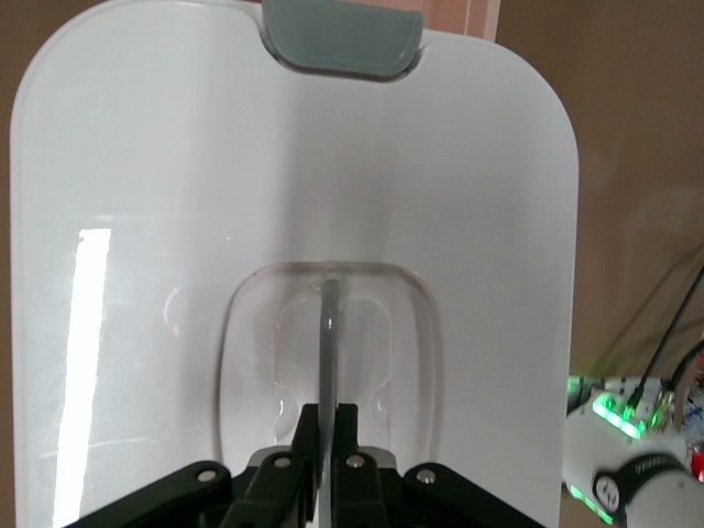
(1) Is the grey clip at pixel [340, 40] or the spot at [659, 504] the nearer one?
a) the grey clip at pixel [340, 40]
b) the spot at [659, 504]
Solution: a
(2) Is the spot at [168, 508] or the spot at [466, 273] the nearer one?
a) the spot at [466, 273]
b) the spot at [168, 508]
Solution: b
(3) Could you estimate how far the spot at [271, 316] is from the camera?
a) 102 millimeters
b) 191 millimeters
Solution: b
